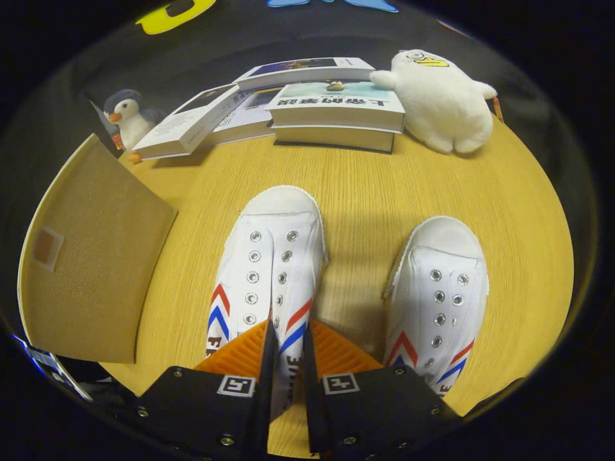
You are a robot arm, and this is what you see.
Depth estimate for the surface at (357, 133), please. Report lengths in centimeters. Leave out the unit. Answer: 23.3
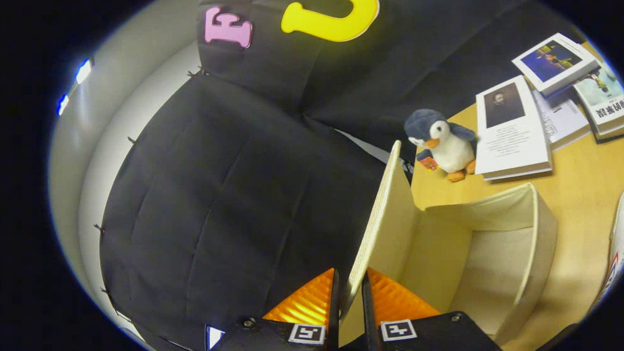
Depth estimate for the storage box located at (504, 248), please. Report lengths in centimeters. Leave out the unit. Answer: 21.6
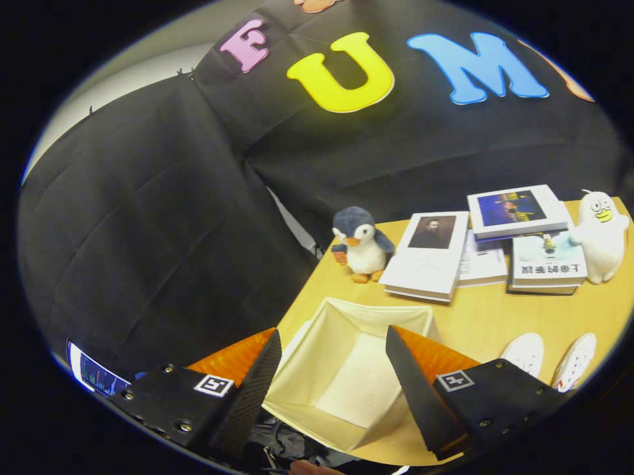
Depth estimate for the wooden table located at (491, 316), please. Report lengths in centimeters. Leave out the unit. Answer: 29.2
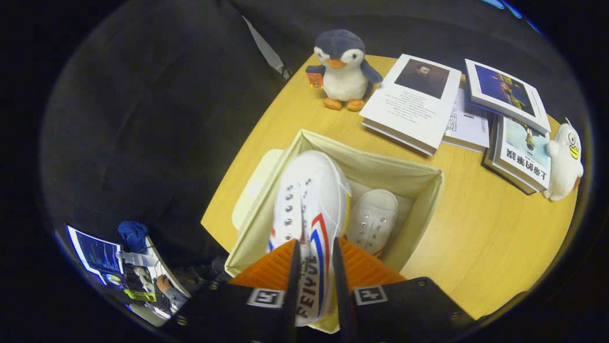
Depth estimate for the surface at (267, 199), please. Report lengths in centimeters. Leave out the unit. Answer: 24.7
